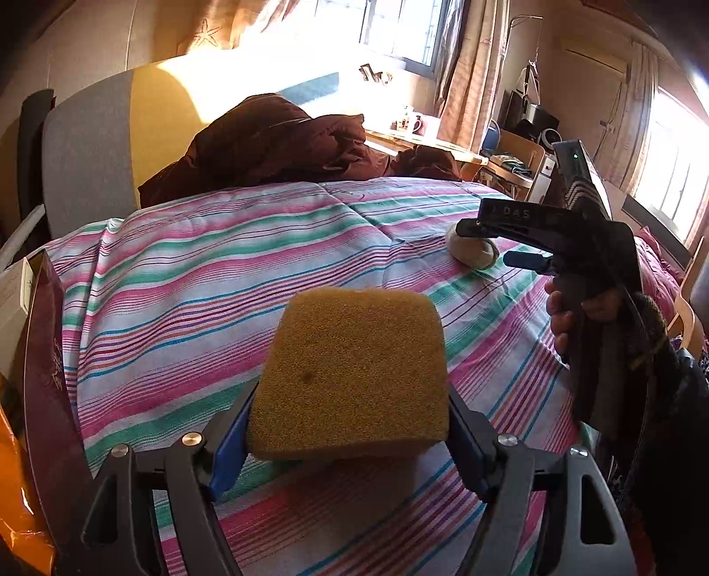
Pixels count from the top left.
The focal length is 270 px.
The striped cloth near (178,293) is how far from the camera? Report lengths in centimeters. 17.9 cm
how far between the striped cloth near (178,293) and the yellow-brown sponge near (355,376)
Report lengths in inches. 6.3 in
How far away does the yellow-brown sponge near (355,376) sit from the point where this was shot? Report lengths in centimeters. 9.8 cm
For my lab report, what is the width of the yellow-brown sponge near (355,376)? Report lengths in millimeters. 70 mm
